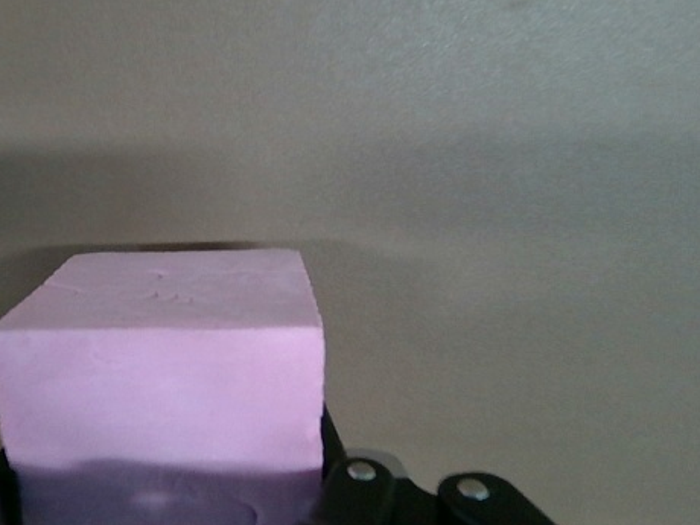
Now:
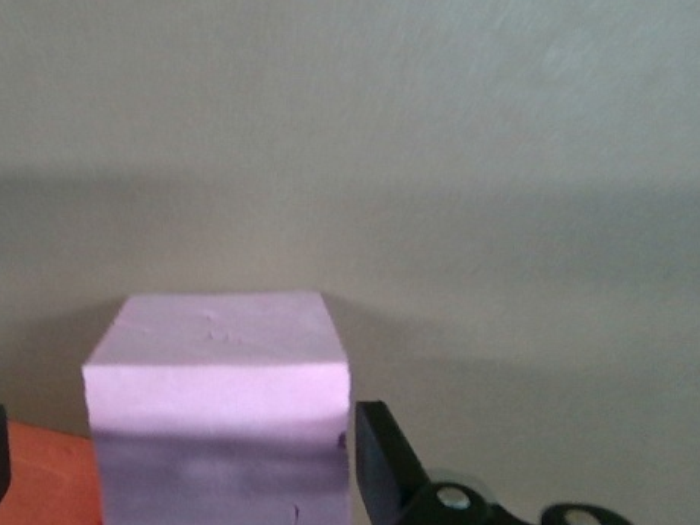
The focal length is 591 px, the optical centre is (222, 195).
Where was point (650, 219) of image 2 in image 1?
[608, 279]
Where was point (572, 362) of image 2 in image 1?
[538, 416]
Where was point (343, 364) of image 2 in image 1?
moved
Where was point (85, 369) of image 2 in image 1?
moved
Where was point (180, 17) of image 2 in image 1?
[141, 104]
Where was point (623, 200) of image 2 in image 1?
[581, 262]
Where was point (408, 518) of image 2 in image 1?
on the gripper
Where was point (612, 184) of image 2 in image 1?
[571, 248]
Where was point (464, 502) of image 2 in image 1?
on the gripper
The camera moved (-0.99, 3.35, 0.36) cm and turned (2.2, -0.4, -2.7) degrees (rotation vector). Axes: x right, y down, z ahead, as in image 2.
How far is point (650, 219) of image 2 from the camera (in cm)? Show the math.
Match in image 1: (608, 279)
Lens distortion: small
Corrected for the turn = (608, 279) rotated by (-2.2, 0.4, 2.7) degrees = (612, 321)
Parallax in y = 321 − 219 = 102 px
Pixels from centre = 321 − 195 = 126 px
Depth = (focal length × move down − pixels from centre × move ahead) ÷ parallax = (591 × 3.35 − 126 × 0.36) ÷ 102 = (1979.85 − 45.36) ÷ 102 = 1934.49 ÷ 102 = 19.0 cm
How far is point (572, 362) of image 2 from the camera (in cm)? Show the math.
Match in image 1: (538, 416)
Lens distortion: small
Corrected for the turn = (538, 416) rotated by (-2.2, 0.4, 2.7) degrees = (537, 458)
Parallax in y = 458 − 362 = 96 px
Pixels from centre = 458 − 195 = 263 px
Depth = (focal length × move down − pixels from centre × move ahead) ÷ parallax = (591 × 3.35 − 263 × 0.36) ÷ 96 = (1979.85 − 94.68) ÷ 96 = 1885.17 ÷ 96 = 19.6 cm
